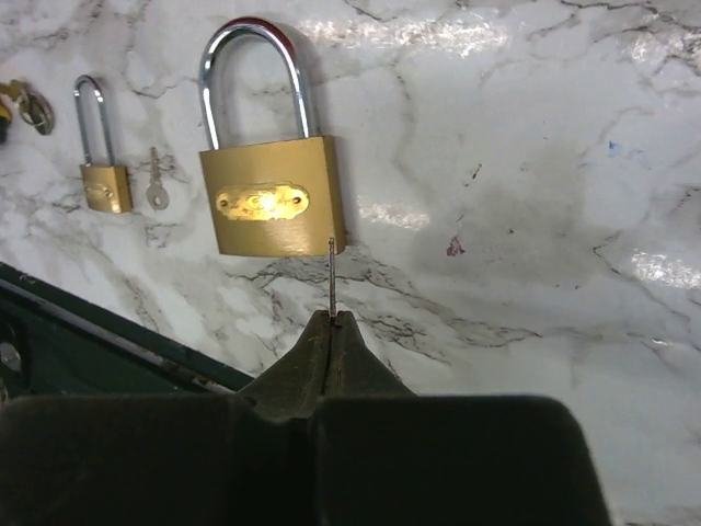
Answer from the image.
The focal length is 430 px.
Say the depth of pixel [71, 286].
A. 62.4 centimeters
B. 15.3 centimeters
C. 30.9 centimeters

C

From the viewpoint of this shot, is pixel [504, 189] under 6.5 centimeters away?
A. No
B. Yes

A

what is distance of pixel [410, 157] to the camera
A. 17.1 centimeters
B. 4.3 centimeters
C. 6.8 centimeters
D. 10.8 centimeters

A

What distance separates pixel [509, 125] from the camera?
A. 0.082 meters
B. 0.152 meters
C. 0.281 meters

B

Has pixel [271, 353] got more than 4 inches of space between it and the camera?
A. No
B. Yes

B

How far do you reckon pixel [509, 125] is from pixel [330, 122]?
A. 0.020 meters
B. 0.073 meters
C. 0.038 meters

B

